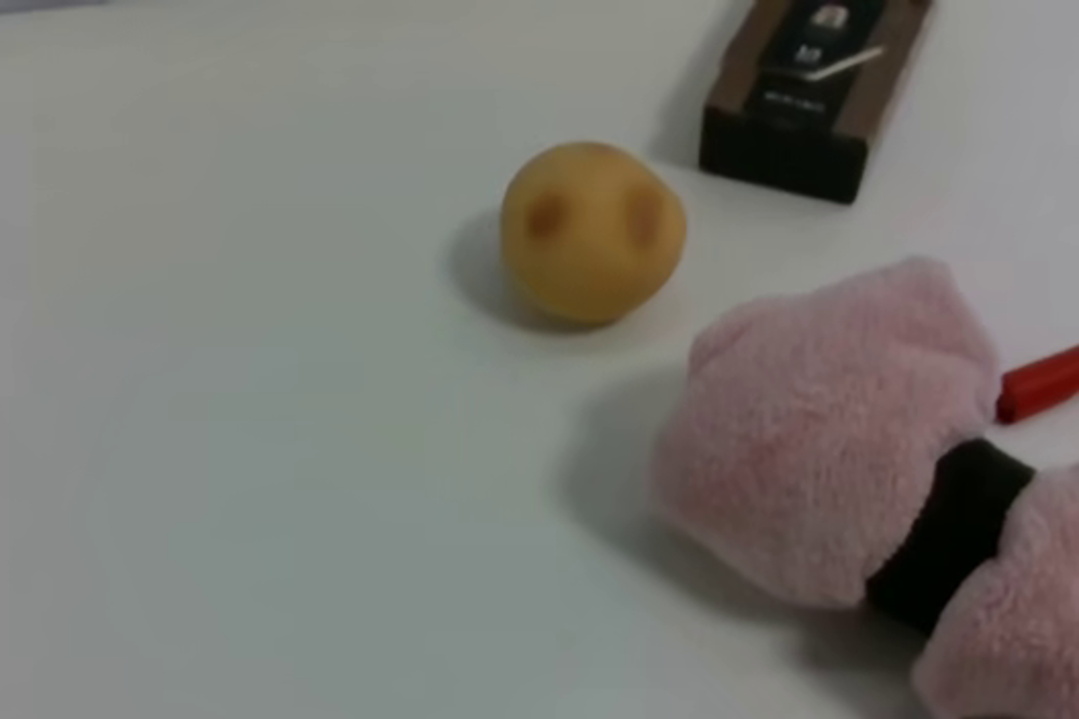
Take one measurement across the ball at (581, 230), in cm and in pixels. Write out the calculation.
True size ≈ 6.9 cm
Edge pixels: (521, 169), (649, 298)
Size in the image = √((649 - 521)² + (298 - 169)²) = 182 px
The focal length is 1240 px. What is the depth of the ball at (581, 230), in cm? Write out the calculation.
Distance = focal length · true size / size in the image = 1240 · 6.9 / 182 = 47.0 cm
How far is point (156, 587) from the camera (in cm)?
42.5
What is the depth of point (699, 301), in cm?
48.8
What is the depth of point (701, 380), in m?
0.375
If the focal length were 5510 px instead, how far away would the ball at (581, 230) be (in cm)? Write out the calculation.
Distance = focal length · true size / size in the image = 5510 · 6.9 / 182 = 208.9 cm
